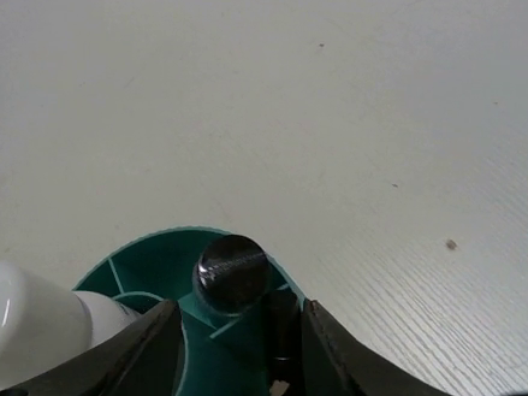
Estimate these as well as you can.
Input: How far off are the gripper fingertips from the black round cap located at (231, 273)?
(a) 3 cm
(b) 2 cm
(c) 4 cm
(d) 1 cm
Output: (c) 4 cm
